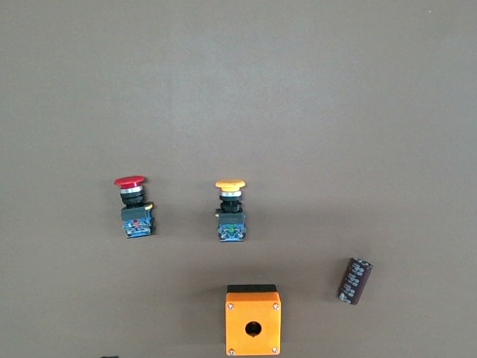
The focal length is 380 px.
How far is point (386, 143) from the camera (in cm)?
51.2
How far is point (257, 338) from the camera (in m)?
0.498
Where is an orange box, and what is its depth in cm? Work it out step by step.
Pixel: (252, 303)
Opposite edges: (252, 285), (254, 354)
Size in pixels = sqrt((254 - 252)**2 + (354 - 285)**2) = 69 px
Real size ~ 9.3 cm
Depth = focal length * real size / size in pixels = 380 * 9.3 / 69 = 51.2 cm
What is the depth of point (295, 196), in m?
0.522
